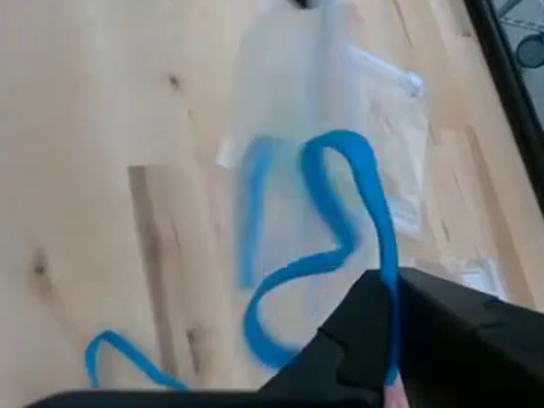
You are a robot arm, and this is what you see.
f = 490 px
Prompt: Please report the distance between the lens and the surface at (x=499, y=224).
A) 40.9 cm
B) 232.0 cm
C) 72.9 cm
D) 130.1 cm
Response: A)

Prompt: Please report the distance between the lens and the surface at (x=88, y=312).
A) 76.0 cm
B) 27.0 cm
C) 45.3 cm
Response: B)

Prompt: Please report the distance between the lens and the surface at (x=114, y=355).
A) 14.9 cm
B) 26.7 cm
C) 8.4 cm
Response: B)

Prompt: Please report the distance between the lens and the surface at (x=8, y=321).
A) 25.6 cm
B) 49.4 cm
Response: A)

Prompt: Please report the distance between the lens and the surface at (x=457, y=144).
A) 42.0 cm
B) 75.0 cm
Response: A)

